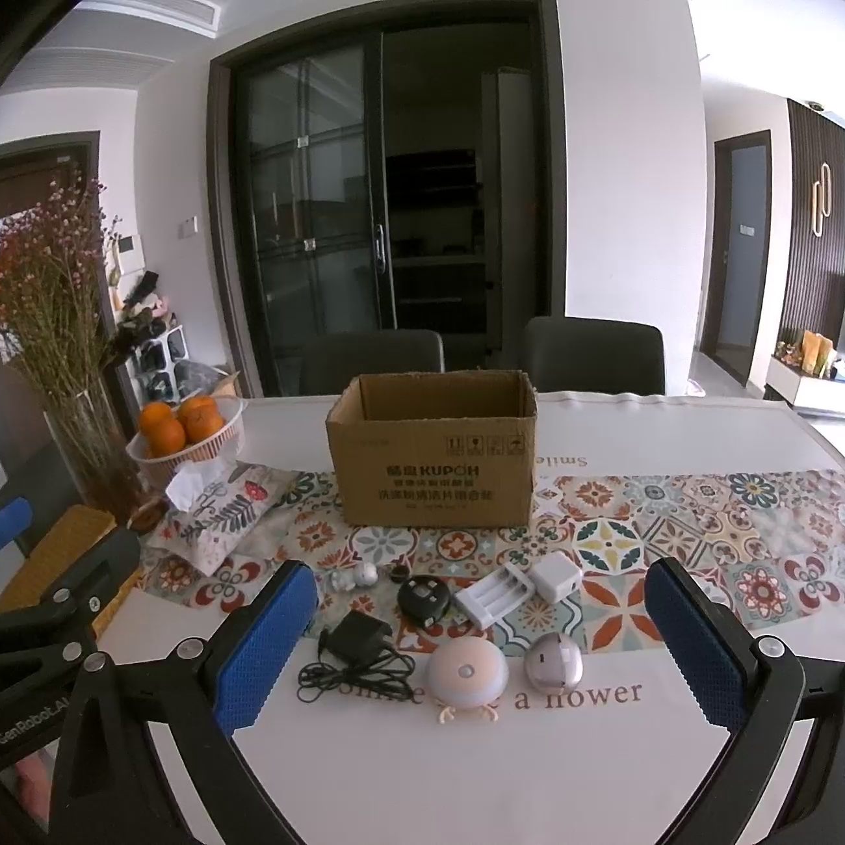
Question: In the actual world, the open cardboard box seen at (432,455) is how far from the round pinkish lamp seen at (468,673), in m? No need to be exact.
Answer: ~0.23 meters

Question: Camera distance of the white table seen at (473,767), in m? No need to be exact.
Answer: Around 0.25 meters.

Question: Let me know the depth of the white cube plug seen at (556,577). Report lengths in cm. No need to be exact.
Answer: Maybe 39 centimeters.

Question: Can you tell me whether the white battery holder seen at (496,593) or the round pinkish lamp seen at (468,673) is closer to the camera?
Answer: The round pinkish lamp is nearer.

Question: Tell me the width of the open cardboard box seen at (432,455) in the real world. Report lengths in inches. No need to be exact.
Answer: About 9 inches across.

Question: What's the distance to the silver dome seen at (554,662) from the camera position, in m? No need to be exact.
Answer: Estimated at 0.30 meters.

